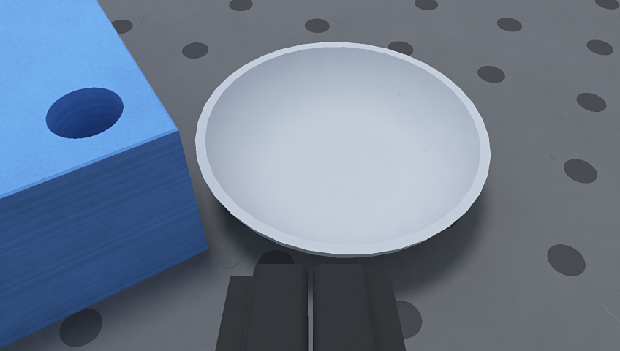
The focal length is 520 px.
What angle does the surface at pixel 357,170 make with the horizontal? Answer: 0 degrees
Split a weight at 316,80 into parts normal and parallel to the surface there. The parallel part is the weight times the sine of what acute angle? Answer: 47 degrees
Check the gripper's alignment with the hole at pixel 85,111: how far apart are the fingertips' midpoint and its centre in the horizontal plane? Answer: 7.3 cm
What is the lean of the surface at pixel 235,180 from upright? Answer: 44 degrees
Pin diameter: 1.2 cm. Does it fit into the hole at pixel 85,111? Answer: yes
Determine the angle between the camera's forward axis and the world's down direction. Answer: 40 degrees
